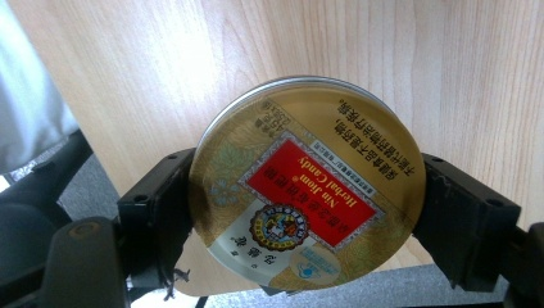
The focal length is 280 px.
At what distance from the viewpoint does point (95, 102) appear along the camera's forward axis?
0.194 metres

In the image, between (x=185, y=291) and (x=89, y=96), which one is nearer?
(x=89, y=96)

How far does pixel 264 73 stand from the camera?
0.606 ft

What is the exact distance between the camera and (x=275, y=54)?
0.179m

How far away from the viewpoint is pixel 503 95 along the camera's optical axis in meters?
0.189

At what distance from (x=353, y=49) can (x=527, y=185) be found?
0.610 ft

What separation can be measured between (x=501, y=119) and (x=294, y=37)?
0.159m

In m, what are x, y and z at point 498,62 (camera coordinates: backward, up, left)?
(-0.179, 0.059, -0.147)

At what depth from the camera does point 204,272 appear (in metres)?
0.276

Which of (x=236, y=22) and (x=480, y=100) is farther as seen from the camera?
(x=480, y=100)

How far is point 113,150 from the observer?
0.698ft

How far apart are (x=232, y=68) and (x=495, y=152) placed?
205 millimetres

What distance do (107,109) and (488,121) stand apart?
272 mm

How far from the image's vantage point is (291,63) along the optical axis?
0.181 meters

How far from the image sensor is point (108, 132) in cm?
20.6

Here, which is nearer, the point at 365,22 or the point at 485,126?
the point at 365,22

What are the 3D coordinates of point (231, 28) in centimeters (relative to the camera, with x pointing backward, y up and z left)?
(-17.2, 7.7, 2.5)

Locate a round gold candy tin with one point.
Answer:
(308, 193)
